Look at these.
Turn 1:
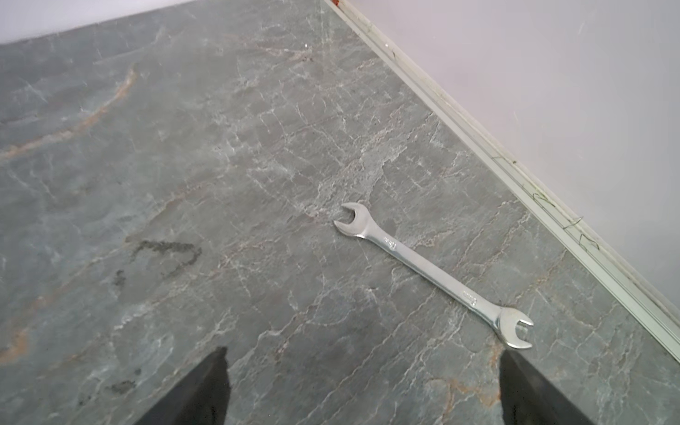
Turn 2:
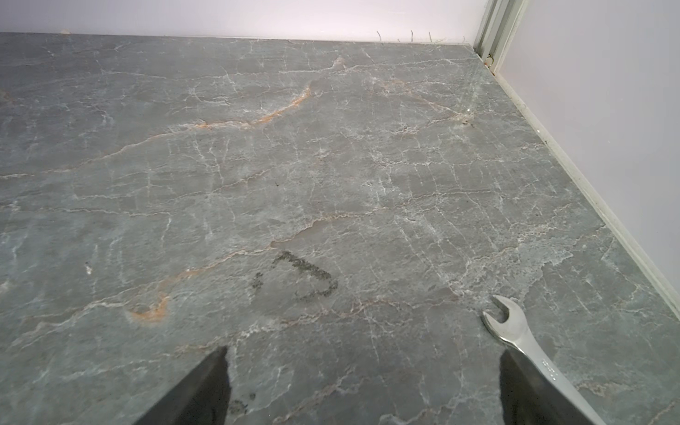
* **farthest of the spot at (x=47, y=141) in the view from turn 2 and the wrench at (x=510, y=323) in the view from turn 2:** The spot at (x=47, y=141) in the view from turn 2
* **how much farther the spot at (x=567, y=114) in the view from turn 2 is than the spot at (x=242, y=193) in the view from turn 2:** 0.079 m
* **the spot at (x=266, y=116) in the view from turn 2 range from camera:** 0.281 m
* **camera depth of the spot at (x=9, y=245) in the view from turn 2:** 0.198 m
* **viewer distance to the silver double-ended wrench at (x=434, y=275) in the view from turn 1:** 0.192 m
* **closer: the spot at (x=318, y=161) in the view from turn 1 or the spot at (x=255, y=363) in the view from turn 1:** The spot at (x=255, y=363) in the view from turn 1
